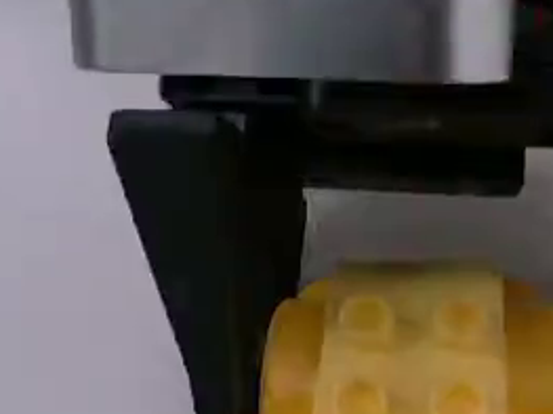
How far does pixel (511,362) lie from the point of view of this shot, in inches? 5.2
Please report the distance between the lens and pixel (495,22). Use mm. 69
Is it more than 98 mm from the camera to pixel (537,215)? Yes
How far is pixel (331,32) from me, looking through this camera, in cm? 7.2
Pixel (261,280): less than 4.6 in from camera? No
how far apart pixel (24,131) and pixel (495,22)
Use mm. 204
